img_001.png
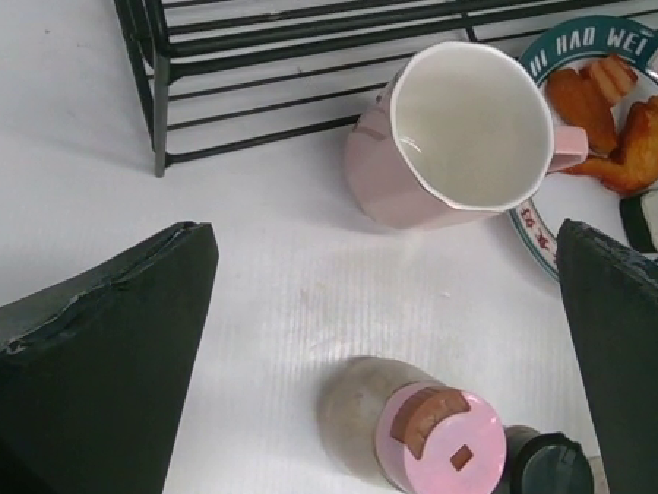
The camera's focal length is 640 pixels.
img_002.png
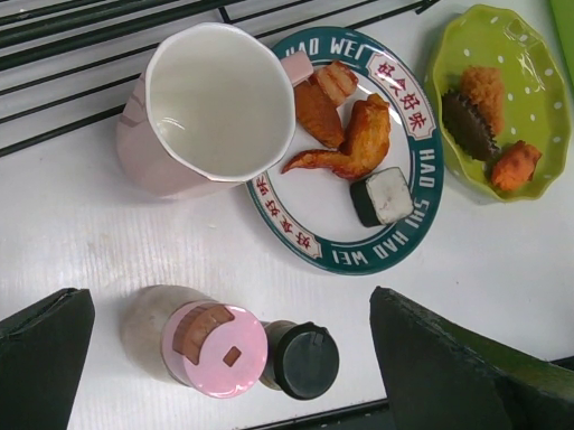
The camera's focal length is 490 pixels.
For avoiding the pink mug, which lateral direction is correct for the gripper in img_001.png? Left
